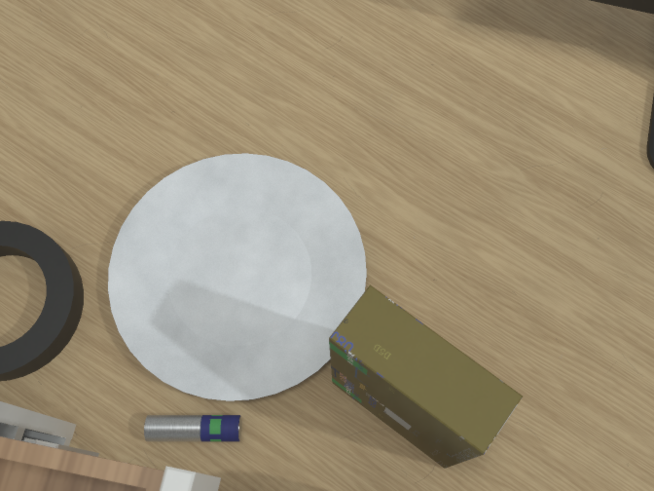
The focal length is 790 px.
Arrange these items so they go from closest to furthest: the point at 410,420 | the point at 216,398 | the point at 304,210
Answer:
the point at 410,420 < the point at 216,398 < the point at 304,210

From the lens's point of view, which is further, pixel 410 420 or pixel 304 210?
pixel 304 210

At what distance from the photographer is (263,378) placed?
0.565 meters

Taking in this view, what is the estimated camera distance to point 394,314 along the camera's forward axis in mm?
422

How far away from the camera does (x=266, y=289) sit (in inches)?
23.39

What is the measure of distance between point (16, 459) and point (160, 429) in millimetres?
224

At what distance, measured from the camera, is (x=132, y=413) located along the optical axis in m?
0.572

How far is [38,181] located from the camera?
0.629m

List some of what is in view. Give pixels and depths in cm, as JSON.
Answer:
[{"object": "box", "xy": [417, 381], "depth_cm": 41.1}, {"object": "plate", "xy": [236, 276], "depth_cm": 59.8}, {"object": "battery", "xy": [193, 428], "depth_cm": 55.0}]

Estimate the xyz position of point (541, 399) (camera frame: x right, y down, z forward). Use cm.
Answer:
(15.6, 11.3, 56.9)

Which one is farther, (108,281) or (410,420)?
(108,281)

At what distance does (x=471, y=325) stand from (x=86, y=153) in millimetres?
331

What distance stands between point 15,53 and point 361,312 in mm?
416

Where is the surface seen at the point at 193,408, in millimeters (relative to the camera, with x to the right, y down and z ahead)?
(-96, 117, 572)

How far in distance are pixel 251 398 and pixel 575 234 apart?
0.911 ft

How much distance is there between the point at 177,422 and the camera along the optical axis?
0.552m

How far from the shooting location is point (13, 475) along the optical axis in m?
0.383

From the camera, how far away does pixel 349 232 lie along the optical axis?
0.597 metres
